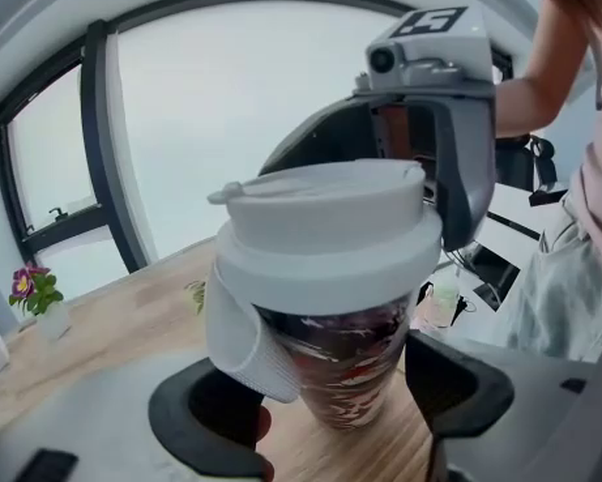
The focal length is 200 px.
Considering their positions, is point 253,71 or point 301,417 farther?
point 253,71

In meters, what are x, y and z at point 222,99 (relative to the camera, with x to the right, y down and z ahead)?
(-0.360, -0.605, 0.739)

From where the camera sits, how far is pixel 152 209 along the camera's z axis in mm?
867

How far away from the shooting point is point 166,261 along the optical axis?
1.605 feet

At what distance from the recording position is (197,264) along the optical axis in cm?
44.5

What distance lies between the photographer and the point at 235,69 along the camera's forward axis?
69.2cm

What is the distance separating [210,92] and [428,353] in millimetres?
1051

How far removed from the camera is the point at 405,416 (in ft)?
0.400

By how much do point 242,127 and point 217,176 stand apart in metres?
0.248

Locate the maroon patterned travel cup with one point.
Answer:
(341,357)

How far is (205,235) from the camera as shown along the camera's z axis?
0.963m

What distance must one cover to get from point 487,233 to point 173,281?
3.175ft

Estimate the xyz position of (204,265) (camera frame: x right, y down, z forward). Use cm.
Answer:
(-21.8, 5.5, 43.1)

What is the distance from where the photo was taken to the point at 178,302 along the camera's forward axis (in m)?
0.321

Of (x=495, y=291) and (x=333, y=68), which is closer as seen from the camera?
(x=495, y=291)

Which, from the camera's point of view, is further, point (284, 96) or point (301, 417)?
point (284, 96)

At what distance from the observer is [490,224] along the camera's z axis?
0.512 metres

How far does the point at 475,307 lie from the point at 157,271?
38.27 inches
